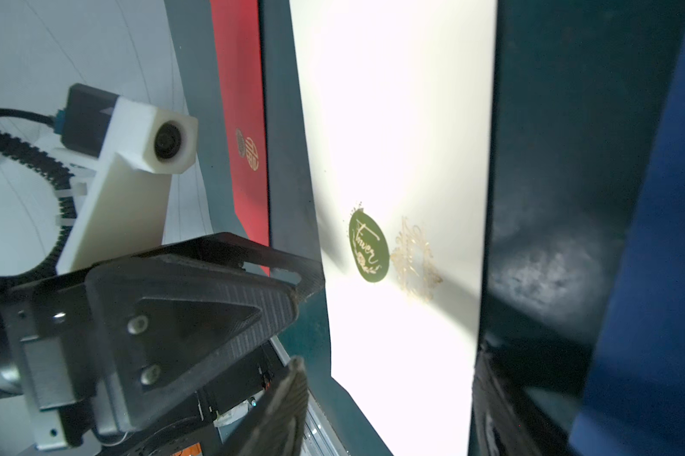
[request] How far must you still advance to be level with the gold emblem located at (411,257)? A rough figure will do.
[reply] 0.03 metres
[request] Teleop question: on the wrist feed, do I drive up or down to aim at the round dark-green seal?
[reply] up
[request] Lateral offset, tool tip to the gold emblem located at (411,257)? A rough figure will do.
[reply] right: 0.01 metres
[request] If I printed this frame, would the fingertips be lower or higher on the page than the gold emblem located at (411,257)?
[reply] lower
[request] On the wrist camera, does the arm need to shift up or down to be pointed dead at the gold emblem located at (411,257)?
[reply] up
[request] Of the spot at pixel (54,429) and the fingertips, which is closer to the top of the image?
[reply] the fingertips
